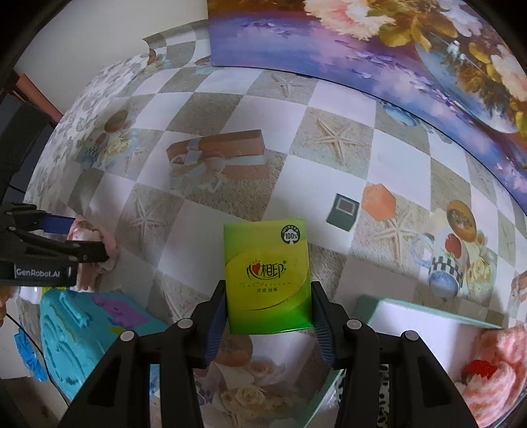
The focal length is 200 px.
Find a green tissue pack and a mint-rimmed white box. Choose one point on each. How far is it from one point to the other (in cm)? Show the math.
Green tissue pack: at (267, 276), depth ≈ 10.0 cm
Mint-rimmed white box: at (425, 326), depth ≈ 11.4 cm
Offset across the image ≈ 14.1 cm
Depth offset = 11.4 - 10.0 = 1.4 cm
Straight-line distance = sqrt(offset across the image^2 + depth offset^2) = sqrt(14.1^2 + 1.4^2) = 14.2 cm
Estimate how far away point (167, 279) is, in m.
0.145
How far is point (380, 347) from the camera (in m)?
0.063
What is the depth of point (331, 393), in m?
0.110
